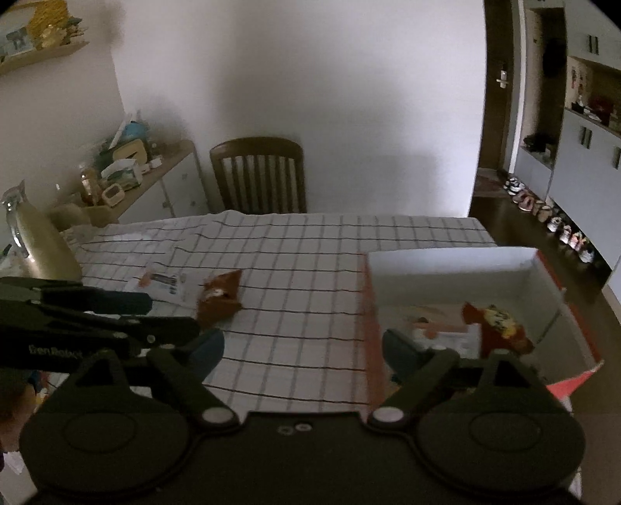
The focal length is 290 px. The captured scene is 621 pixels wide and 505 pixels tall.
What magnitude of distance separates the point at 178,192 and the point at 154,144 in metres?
0.27

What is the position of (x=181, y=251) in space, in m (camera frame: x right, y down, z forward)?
(-0.265, -0.029, 0.580)

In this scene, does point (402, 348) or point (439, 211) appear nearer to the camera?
point (402, 348)

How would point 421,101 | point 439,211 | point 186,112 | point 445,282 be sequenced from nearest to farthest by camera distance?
point 445,282 < point 421,101 < point 186,112 < point 439,211

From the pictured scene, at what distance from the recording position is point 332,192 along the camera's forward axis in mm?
1274

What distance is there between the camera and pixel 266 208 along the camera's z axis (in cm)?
131.3

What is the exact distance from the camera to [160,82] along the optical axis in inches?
38.60

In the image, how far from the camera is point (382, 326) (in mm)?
392

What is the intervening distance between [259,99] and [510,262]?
1073 mm

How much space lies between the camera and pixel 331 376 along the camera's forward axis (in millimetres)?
347

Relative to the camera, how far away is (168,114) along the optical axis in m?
1.08

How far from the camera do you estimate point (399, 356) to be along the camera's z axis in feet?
0.33

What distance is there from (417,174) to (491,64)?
6.731 feet

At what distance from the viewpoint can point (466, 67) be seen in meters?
0.81

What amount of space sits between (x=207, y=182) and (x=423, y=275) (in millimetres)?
1188

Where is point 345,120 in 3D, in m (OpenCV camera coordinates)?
(0.162, -0.580, 1.053)

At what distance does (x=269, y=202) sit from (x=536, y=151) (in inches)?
99.42

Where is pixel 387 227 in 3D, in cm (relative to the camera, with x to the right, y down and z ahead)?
(17.0, -7.7, 58.1)

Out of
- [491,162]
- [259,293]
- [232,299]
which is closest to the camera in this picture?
[232,299]

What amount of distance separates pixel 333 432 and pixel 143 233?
75.2 cm

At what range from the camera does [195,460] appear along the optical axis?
4.1 cm

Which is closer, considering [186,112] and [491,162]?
[186,112]

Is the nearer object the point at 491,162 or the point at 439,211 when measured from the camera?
the point at 439,211
